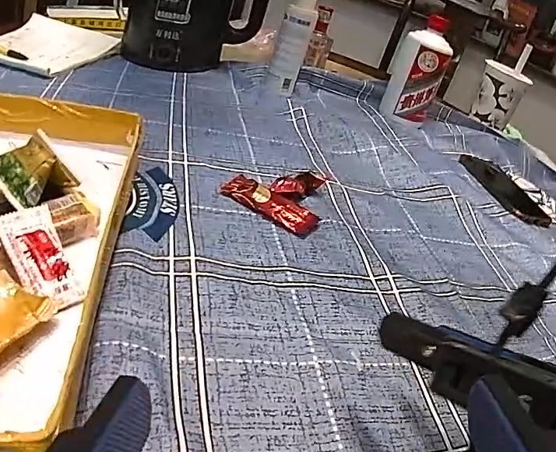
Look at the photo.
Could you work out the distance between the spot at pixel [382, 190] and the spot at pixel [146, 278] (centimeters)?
29.3 cm
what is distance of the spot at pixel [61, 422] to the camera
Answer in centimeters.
16.7 cm
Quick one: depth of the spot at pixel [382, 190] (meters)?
0.503 m
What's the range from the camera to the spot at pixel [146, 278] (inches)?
11.7 in
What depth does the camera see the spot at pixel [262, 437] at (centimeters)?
22.7 cm
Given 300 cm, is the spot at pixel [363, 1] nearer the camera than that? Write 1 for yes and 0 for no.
1
